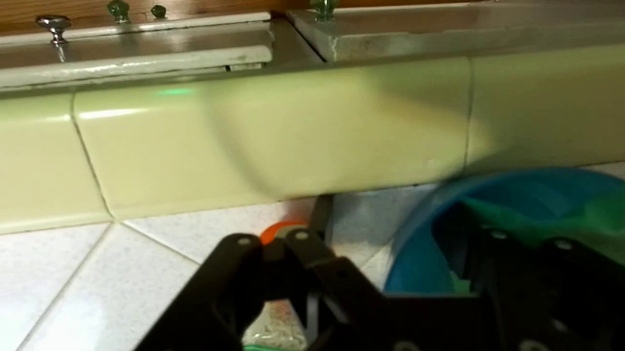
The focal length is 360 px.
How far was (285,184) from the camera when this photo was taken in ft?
0.511

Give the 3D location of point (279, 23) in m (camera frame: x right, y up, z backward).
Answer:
(-0.045, 0.196, -0.457)

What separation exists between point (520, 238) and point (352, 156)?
0.234 ft

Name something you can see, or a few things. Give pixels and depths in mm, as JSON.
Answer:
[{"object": "blue bowl", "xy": [522, 187], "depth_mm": 159}, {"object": "counter", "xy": [146, 263], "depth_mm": 170}]

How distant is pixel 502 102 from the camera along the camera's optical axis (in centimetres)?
15.0

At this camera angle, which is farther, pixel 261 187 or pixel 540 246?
pixel 261 187

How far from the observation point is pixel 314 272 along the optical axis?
0.314 feet

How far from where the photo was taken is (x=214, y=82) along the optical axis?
0.139m

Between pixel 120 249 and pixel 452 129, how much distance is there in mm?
158

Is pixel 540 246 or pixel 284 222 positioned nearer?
pixel 540 246

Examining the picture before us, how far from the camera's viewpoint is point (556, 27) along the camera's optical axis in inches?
8.73

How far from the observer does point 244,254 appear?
0.111 m

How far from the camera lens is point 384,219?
0.174 m

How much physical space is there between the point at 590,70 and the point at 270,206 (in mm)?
147

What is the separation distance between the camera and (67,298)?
174 mm

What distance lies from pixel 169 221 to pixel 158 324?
8.5 centimetres

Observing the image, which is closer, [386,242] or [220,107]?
[220,107]

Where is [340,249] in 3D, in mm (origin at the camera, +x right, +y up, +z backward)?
(12, -36, -178)
